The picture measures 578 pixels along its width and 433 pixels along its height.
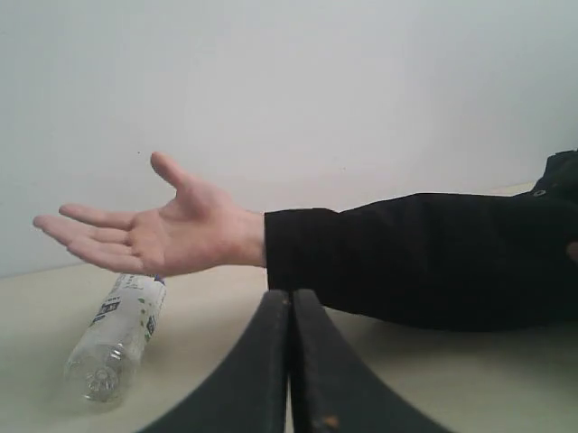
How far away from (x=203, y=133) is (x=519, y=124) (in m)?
0.463

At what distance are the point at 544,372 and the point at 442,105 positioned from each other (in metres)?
0.393

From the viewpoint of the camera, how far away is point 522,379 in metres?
0.349

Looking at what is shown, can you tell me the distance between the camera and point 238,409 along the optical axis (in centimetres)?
6.6

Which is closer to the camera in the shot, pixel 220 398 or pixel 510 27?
pixel 220 398

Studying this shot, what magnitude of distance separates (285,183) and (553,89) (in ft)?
1.340

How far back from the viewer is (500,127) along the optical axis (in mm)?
663

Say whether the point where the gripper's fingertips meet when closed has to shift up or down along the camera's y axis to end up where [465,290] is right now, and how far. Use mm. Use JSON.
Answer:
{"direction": "down", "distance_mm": 35}

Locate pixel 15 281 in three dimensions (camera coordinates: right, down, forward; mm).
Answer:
(-412, 126, 680)

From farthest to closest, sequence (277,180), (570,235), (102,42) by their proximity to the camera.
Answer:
1. (277,180)
2. (102,42)
3. (570,235)

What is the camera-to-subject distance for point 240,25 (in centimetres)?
56.6

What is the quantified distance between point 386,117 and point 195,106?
268mm

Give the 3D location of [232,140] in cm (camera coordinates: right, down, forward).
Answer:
(-7.8, -8.3, 62.7)

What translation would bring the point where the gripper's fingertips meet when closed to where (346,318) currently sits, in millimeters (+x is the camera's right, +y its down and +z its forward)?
(58, 89, 335)

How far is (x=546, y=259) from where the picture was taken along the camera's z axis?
1.057 ft

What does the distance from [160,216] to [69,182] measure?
1.066 feet

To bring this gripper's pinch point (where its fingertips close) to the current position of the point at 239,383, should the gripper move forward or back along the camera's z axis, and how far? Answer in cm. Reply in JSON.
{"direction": "back", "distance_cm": 4.6}

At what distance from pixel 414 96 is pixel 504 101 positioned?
0.441 feet

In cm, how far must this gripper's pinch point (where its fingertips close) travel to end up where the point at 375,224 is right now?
23.7

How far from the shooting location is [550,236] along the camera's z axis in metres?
0.319

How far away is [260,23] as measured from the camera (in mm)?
567

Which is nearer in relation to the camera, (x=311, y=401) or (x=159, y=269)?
(x=311, y=401)

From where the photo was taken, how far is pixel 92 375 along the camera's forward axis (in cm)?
40.0

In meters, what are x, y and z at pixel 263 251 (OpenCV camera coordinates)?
(-0.020, 0.042, 0.354)

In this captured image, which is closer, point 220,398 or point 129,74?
point 220,398

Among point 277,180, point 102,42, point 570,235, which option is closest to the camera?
point 570,235

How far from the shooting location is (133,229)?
375 mm
